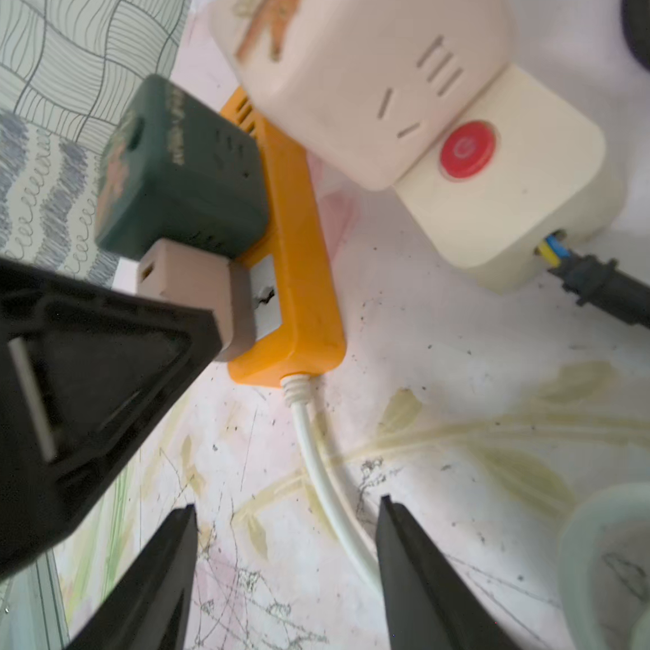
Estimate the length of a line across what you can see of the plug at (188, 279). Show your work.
Real size ≈ 5.5 cm
Edge pixels: (151, 247), (255, 335)
Size in the image = √((255 - 151)² + (335 - 247)²) = 136 px
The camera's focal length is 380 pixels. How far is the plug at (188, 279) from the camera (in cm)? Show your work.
Distance from the camera = focal length × real size / size in the image = 380 × 5.5 / 136 = 15.4 cm
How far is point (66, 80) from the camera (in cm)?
38.3
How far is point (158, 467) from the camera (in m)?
0.274
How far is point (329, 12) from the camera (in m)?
0.078
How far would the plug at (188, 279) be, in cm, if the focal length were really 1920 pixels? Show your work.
Distance from the camera = focal length × real size / size in the image = 1920 × 5.5 / 136 = 77.6 cm
